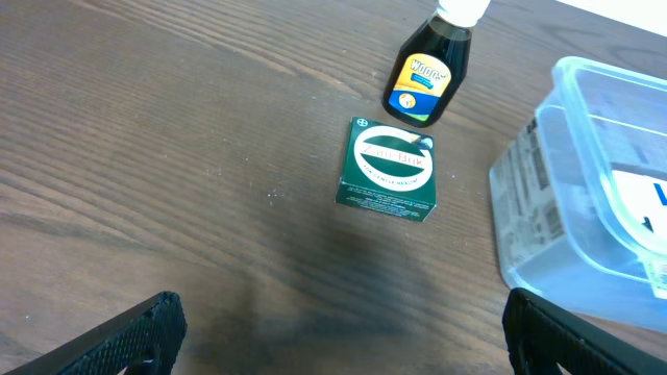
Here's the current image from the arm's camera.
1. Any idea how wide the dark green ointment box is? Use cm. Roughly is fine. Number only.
6
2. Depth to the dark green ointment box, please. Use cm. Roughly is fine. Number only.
22
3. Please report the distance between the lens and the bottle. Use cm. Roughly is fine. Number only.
25
